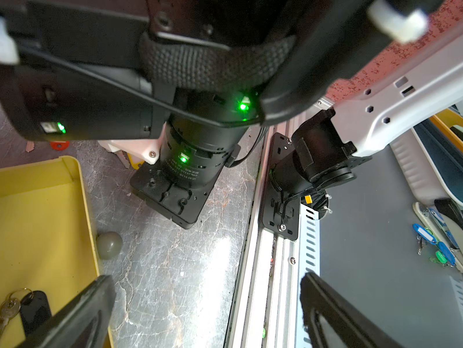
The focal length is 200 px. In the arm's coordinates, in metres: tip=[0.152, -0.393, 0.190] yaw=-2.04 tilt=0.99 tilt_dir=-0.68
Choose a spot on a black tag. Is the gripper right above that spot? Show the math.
Black tag: pixel (36, 314)
Where the gripper would land: (162, 283)
Gap right in the image ~ -0.125 m
Gap up in the image ~ -0.026 m
Image right, in the arm's axes = (cos(yaw), sin(yaw)) = (cos(-2.04), sin(-2.04)) = (-0.452, -0.892)
Image up, in the arm's axes = (-sin(yaw), cos(yaw)) = (0.892, -0.452)
Move = gap right * image right + gap up * image up = -0.125 * (-0.452, -0.892) + (-0.026) * (0.892, -0.452) = (0.033, 0.123) m
New position = tip + move = (0.152, -0.393) + (0.033, 0.123) = (0.185, -0.270) m
Distance to move = sqrt(0.033**2 + 0.123**2) = 0.127 m
Lined up (within 0.02 m)? 0.127 >= 0.02, so no
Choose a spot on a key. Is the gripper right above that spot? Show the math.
Key: pixel (9, 309)
Where the gripper would land: (162, 283)
Gap right in the image ~ -0.149 m
Gap up in the image ~ -0.022 m
Image right, in the arm's axes = (cos(yaw), sin(yaw)) = (cos(-2.04), sin(-2.04)) = (-0.452, -0.892)
Image up, in the arm's axes = (-sin(yaw), cos(yaw)) = (0.892, -0.452)
Move = gap right * image right + gap up * image up = -0.149 * (-0.452, -0.892) + (-0.022) * (0.892, -0.452) = (0.048, 0.143) m
New position = tip + move = (0.152, -0.393) + (0.048, 0.143) = (0.200, -0.250) m
Distance to move = sqrt(0.048**2 + 0.143**2) = 0.151 m
Lined up (within 0.02 m)? 0.151 >= 0.02, so no
